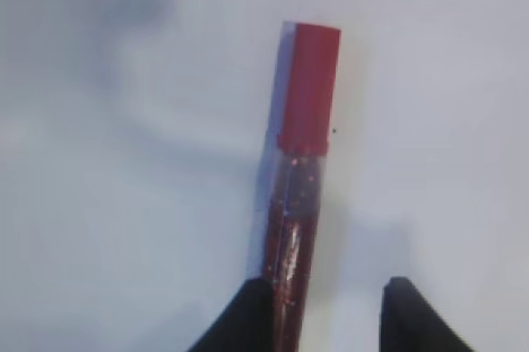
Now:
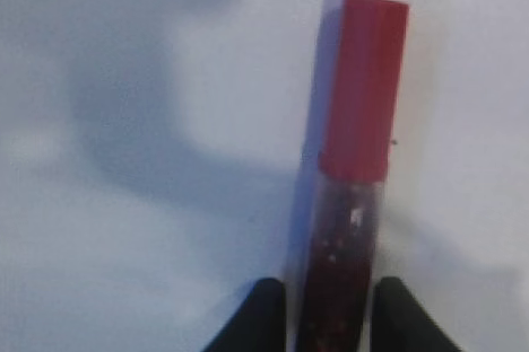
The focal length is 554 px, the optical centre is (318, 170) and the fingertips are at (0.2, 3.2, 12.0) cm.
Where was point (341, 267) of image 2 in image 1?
[293, 223]
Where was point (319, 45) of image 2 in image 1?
[278, 57]
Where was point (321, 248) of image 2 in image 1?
[277, 206]
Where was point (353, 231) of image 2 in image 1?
[301, 194]
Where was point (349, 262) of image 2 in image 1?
[299, 219]
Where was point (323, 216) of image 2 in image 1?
[280, 182]
